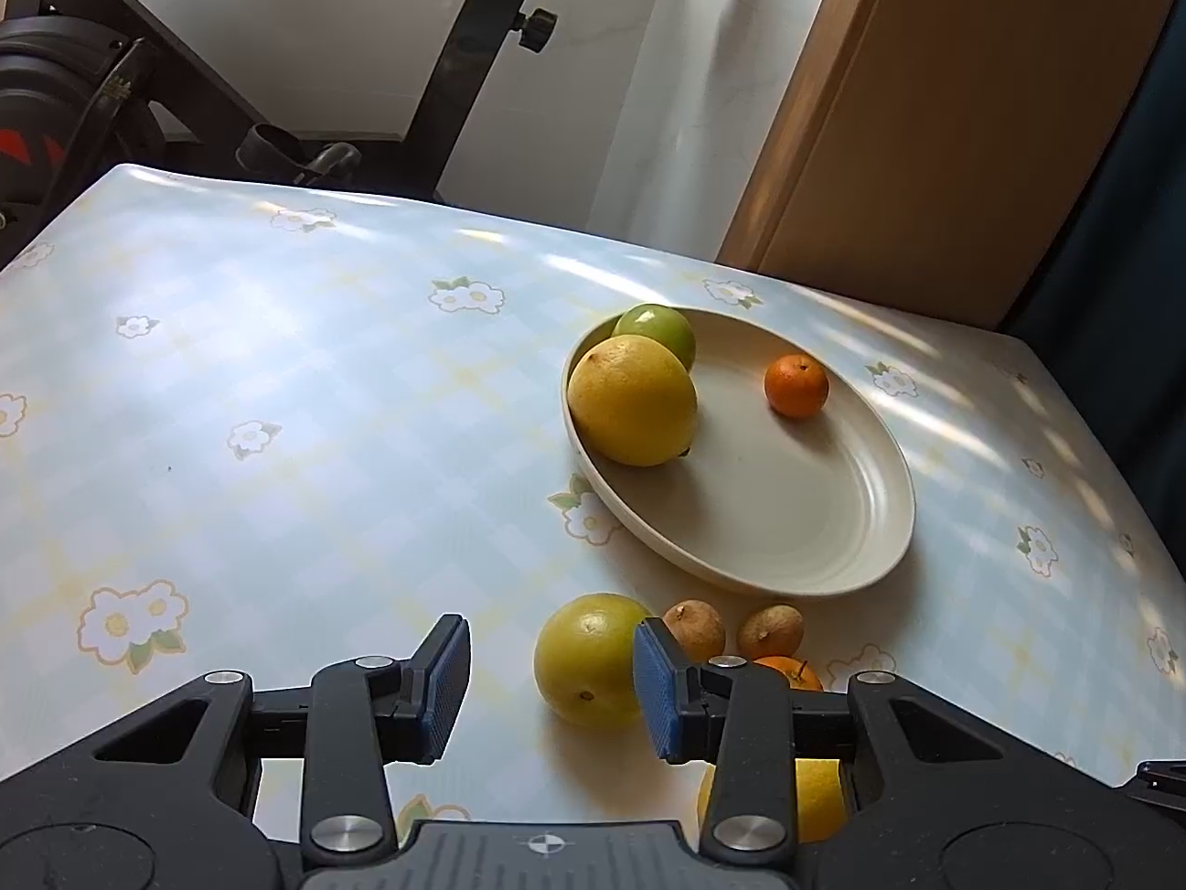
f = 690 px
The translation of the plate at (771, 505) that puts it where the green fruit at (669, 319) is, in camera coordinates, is 5.0 cm to the left, 9.5 cm up and 0.9 cm forward.
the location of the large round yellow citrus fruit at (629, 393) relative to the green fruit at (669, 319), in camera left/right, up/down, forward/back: 2.7 cm to the left, 4.5 cm down and 5.0 cm back
